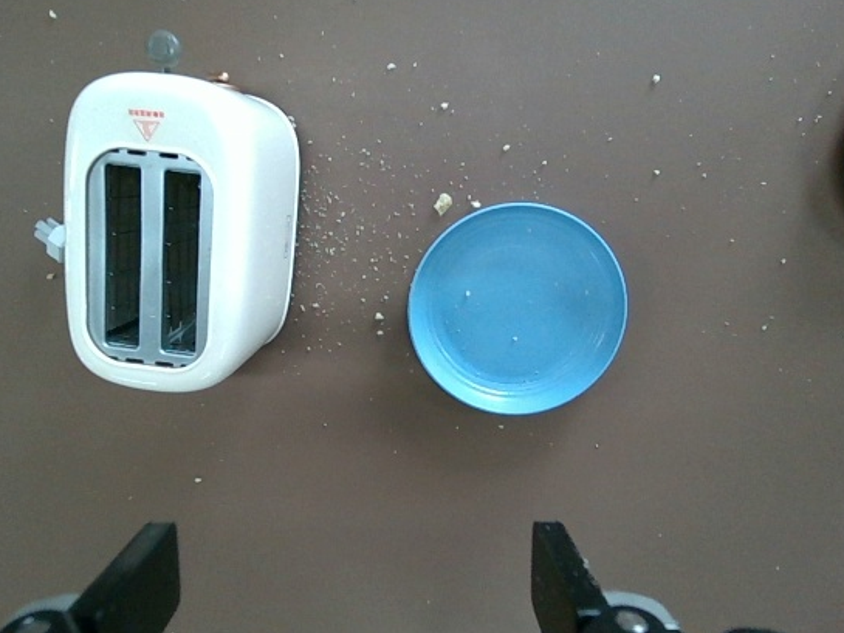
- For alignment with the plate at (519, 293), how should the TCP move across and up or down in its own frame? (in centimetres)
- right 12.5 cm, up 4.2 cm
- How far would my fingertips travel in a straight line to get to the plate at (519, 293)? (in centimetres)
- 42.3 cm
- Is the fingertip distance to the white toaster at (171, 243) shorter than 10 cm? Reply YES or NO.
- NO
